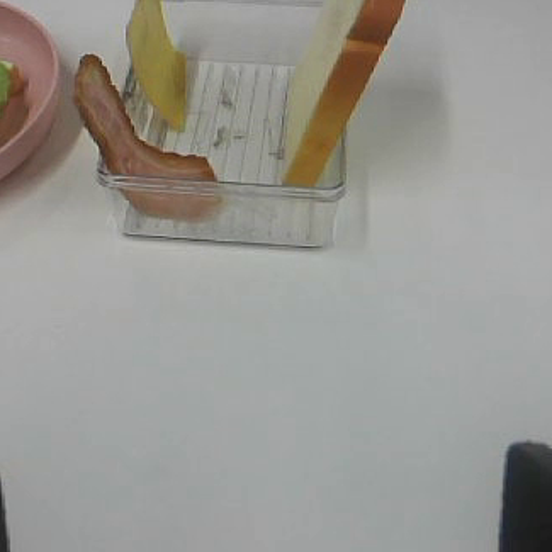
- Which way, right or left in the image, would the bread @ (364, 4) be shoved if the bacon strip @ (129, 157) were pushed straight into it?
- Right
- From the camera's view, to sweep the bread @ (364, 4) away from the gripper, do you sweep to the left?
- No
